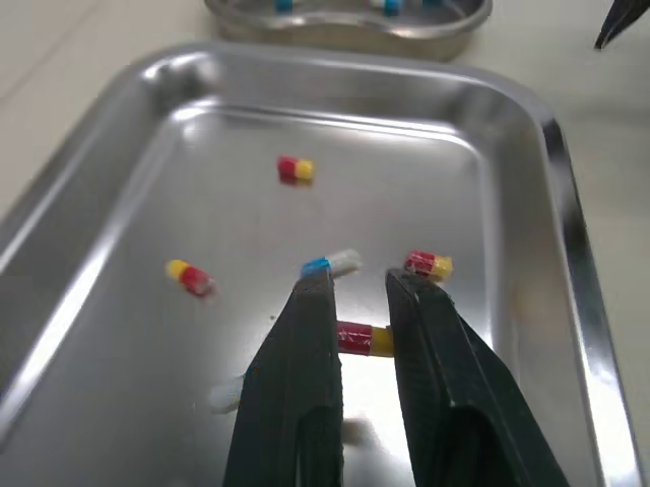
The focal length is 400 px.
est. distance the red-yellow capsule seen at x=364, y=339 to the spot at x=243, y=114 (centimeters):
15
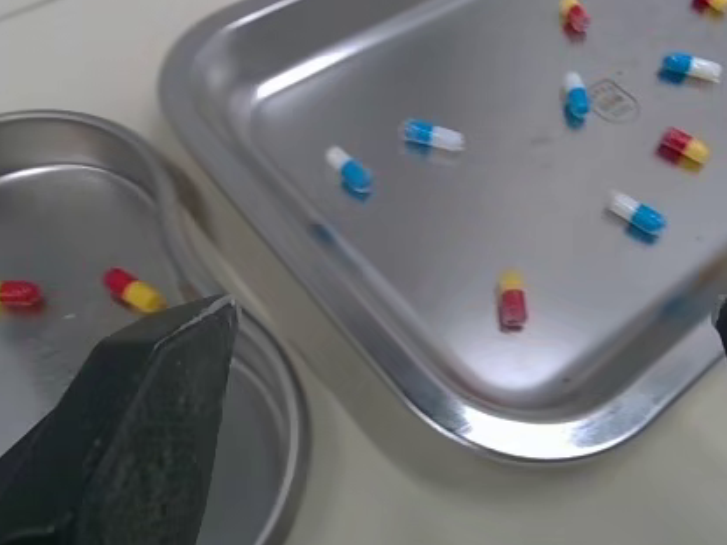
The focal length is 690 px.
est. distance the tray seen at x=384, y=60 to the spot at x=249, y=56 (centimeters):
6
